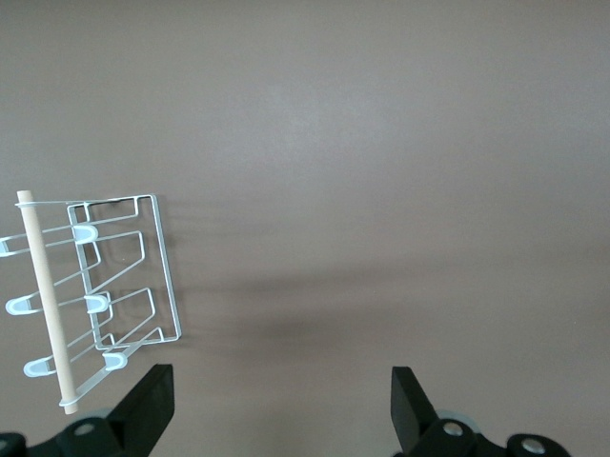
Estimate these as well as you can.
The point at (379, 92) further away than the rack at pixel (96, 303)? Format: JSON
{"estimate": true}
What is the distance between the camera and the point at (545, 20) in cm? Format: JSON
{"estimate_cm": 51.2}
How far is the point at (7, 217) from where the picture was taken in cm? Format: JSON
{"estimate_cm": 56.2}
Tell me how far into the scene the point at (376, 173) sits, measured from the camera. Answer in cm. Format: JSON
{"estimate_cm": 54.3}
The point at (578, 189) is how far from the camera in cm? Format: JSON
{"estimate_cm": 54.0}
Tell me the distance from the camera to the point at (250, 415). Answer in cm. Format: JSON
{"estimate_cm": 59.4}
